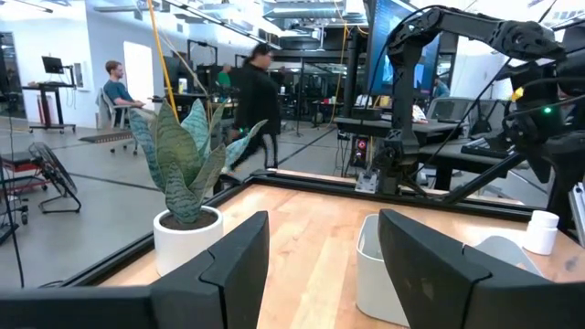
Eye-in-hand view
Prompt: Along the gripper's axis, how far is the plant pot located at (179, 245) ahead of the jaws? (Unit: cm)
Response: 22.6

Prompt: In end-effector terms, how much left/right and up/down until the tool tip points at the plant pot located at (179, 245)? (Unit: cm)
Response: 16.0 left, then 16.9 down

